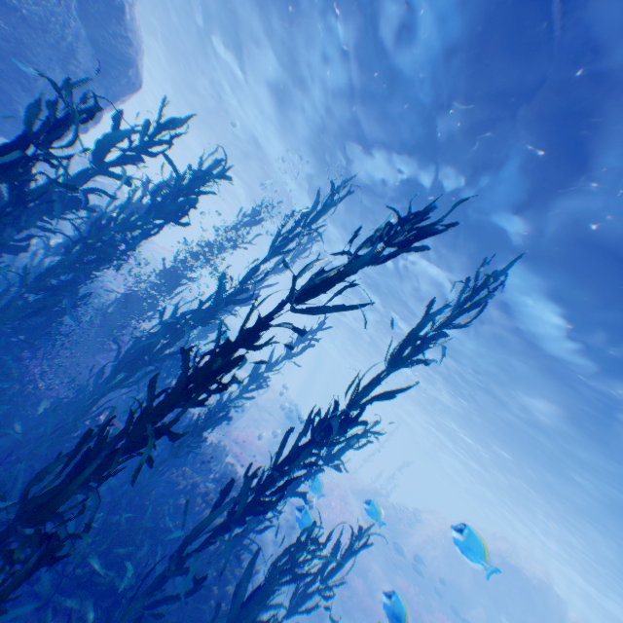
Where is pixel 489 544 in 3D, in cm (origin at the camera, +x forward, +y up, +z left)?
(2359, -1766, -1346)

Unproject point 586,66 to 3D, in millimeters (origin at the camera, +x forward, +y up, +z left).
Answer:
(5668, 4455, -5004)

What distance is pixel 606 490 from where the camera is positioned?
49.4ft

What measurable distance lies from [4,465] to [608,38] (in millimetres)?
12849

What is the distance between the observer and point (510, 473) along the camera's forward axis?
990 inches

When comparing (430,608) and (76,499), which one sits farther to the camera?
(430,608)

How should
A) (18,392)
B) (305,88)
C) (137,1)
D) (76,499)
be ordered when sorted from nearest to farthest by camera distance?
(76,499) < (18,392) < (137,1) < (305,88)

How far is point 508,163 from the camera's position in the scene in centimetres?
802

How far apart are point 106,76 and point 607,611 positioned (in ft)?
177

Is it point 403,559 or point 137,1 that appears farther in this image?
point 403,559

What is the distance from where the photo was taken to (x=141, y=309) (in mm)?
8641

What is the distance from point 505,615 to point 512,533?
26.7 m

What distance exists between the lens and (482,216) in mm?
9859

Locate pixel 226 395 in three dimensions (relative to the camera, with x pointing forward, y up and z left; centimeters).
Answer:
(2106, -569, 576)

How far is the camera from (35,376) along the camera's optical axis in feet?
22.6

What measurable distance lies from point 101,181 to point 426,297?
18.6 m

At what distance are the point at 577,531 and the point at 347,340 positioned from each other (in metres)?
27.3

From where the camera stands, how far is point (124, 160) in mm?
5582

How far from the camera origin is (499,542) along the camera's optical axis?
23.8 metres

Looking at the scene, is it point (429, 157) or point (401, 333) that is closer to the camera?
point (429, 157)

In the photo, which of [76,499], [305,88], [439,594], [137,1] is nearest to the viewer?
[76,499]

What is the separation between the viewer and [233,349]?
384 centimetres

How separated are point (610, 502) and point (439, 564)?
10.9 metres
